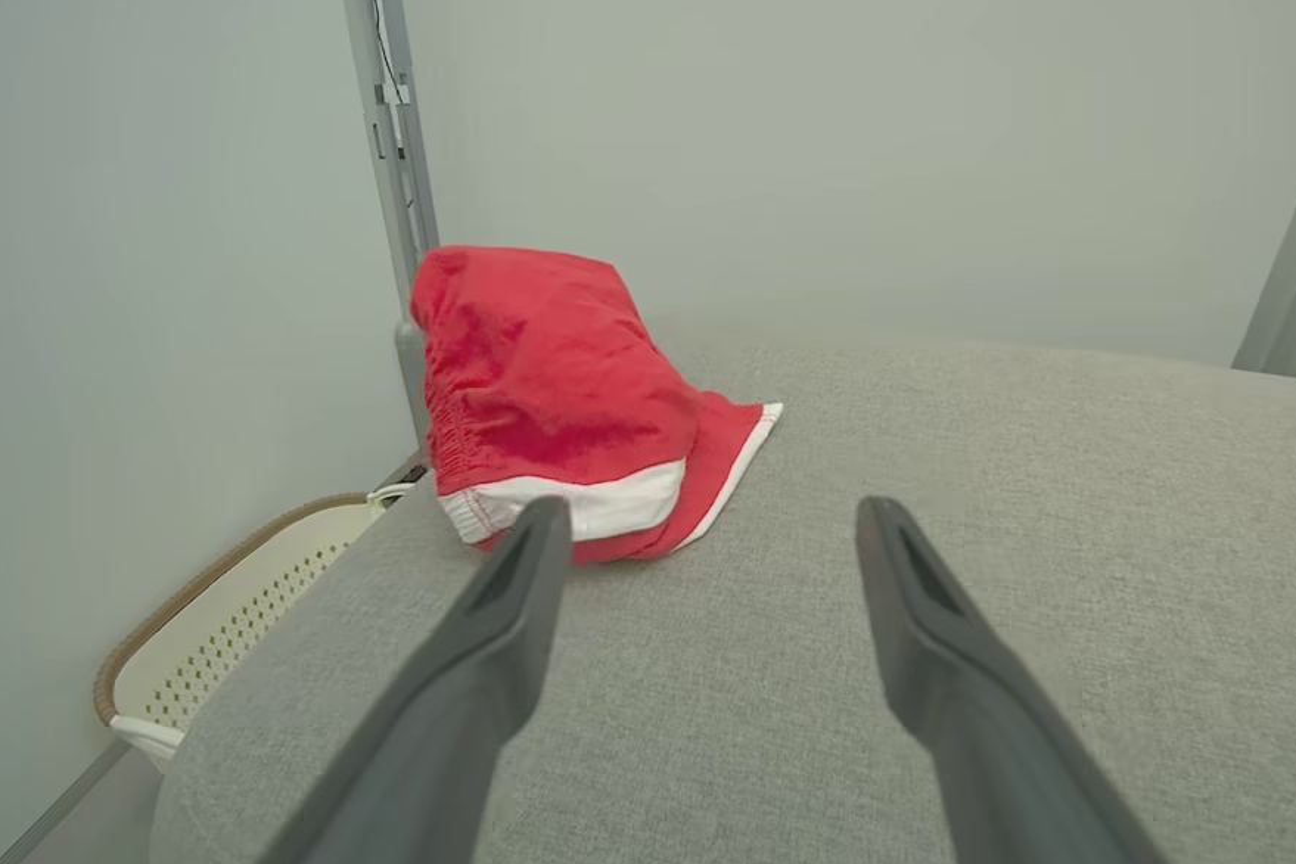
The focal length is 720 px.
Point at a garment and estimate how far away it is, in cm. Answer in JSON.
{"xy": [572, 419], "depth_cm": 30.2}
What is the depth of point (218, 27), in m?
0.559
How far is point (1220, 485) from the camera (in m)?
0.352
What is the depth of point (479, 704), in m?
0.075
